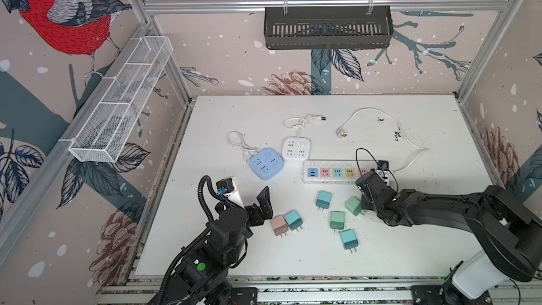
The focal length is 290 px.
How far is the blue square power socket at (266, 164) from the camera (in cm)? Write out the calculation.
Edges: (255, 175), (277, 153)
Actual size ≈ 10.4 cm
Apparent size = √((277 − 255)² + (175 − 153)²) = 31 px
Depth = focal length × actual size / apparent size = 290 × 10.4 / 31 = 97.3 cm
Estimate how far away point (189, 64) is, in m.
1.152
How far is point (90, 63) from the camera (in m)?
0.763
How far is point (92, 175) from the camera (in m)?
0.758
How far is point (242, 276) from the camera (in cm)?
81.7
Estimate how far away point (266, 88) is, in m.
1.250
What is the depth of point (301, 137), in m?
1.080
